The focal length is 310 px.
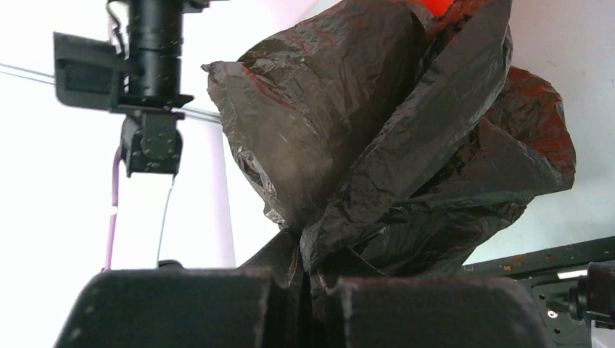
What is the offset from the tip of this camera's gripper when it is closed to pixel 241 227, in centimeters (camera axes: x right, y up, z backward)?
(-21.3, -15.0, -83.3)

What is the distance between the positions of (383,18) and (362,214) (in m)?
0.077

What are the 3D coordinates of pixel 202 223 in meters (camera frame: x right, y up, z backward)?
(-0.354, -0.163, -1.028)

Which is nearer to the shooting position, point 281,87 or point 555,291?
point 281,87

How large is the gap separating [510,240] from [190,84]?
0.974 metres

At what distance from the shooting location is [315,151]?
0.102m

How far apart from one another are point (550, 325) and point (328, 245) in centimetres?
45.2

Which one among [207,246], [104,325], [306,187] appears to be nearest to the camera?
[104,325]

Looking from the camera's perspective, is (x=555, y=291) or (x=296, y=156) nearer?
(x=296, y=156)

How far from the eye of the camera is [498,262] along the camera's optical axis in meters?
0.448

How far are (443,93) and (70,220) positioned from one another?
37.85 inches

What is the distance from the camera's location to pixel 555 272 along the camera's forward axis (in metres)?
0.396

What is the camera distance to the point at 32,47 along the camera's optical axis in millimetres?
781

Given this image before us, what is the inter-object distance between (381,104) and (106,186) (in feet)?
3.191

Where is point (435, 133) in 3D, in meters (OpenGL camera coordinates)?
(0.039, 0.013, -0.097)

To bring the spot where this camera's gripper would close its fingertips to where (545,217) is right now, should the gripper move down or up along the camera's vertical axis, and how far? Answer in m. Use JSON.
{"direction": "down", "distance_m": 0.041}

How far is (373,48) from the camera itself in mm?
115

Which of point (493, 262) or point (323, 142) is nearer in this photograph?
point (323, 142)

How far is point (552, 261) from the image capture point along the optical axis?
401 mm

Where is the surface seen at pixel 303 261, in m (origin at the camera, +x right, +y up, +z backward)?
(-0.002, -0.023, -0.083)

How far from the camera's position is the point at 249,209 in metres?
0.953

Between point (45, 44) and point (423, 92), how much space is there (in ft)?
3.363

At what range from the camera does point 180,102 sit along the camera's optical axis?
1.239ft

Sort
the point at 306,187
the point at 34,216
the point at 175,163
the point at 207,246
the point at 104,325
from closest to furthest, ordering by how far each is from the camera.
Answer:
the point at 104,325
the point at 306,187
the point at 175,163
the point at 34,216
the point at 207,246

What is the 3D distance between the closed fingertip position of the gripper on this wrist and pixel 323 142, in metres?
0.054

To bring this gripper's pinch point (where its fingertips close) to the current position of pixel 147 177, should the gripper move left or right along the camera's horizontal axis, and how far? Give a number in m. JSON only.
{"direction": "left", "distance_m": 0.189}

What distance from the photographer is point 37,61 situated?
0.822m
